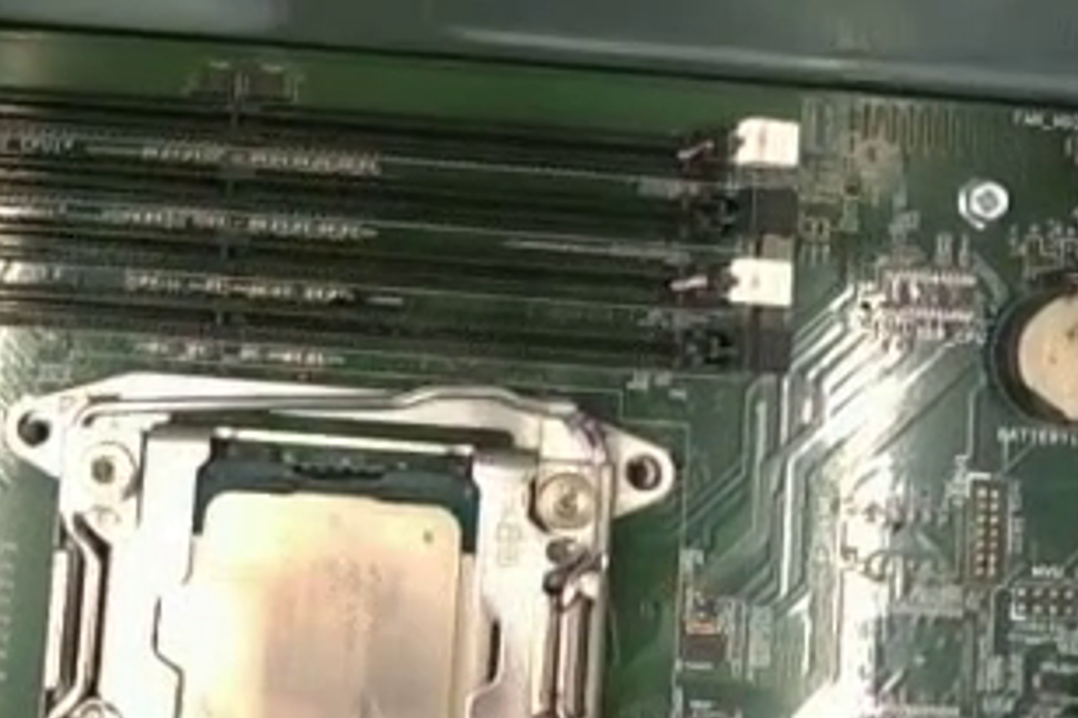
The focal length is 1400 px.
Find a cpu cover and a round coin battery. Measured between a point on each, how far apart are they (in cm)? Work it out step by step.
Cpu cover: pixel (565, 653), depth ~ 20.6 cm
Round coin battery: pixel (1072, 355), depth ~ 21.2 cm
Difference across the image ~ 9.0 cm
Depth difference = 21.2 - 20.6 = 0.6 cm
Total distance = sqrt(difference across the image**2 + depth difference**2) = sqrt(9.0**2 + 0.6**2) = 9.0 cm
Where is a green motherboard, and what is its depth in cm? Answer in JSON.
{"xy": [908, 618], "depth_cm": 21.4}
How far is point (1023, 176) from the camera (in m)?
0.220
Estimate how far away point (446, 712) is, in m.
0.204
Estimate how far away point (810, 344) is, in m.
0.217
